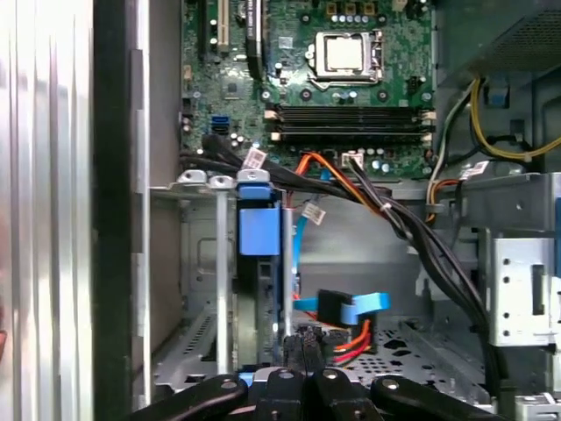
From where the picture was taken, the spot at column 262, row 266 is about 200 millimetres away.
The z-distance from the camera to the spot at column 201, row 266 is 347 millimetres.
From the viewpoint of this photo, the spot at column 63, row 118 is 348 millimetres away.
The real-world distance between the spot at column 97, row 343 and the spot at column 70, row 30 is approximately 328 millimetres.
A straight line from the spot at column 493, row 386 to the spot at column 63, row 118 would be 429 millimetres long.
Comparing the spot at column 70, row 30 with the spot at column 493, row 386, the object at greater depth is the spot at column 70, row 30.
